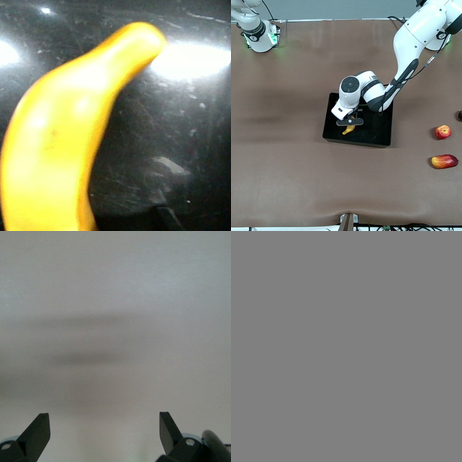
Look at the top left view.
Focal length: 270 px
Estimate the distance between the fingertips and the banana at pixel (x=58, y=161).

7.4 cm

